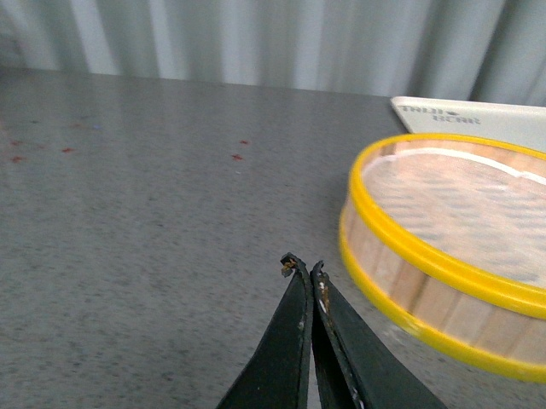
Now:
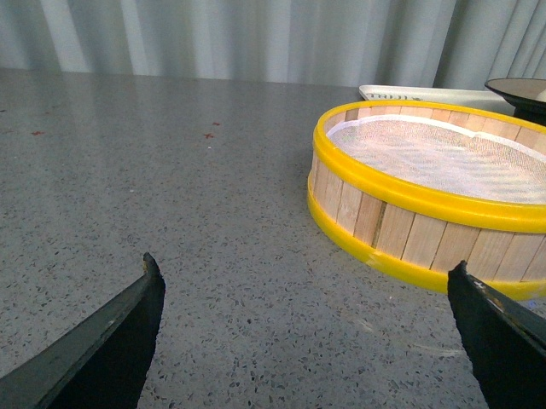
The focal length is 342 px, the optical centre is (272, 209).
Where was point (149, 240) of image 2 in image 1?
[179, 289]
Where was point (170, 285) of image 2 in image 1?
[202, 347]
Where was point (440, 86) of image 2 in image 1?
[477, 98]
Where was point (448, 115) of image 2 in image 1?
[491, 151]
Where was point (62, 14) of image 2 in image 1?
[92, 18]
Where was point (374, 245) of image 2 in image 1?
[412, 312]
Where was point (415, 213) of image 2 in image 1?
[461, 292]
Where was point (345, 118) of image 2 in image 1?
[382, 154]
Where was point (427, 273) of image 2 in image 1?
[470, 350]
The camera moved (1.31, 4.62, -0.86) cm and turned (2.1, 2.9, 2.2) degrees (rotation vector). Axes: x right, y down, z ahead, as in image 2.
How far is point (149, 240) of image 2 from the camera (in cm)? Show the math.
Same point in image 1: (179, 289)
Lens distortion: small
Without the rotation = (179, 289) rotated by (-2.1, -2.9, -2.2) degrees = (163, 308)
Disparity in y = 308 − 240 = 68 px
Pixels from centre = 308 − 209 = 99 px
Depth = (focal length × move down − pixels from centre × move ahead) / disparity = (342 × 4.62 − 99 × (-0.86)) / 68 = (1580.04 − (-85.14)) / 68 = 1665.18 / 68 = 24.5 cm
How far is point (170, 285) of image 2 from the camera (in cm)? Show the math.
Same point in image 1: (202, 347)
Lens distortion: small
Without the rotation = (202, 347) rotated by (-2.1, -2.9, -2.2) degrees = (188, 367)
Disparity in y = 367 − 285 = 82 px
Pixels from centre = 367 − 209 = 158 px
Depth = (focal length × move down − pixels from centre × move ahead) / disparity = (342 × 4.62 − 158 × (-0.86)) / 82 = (1580.04 − (-135.88)) / 82 = 1715.92 / 82 = 20.9 cm
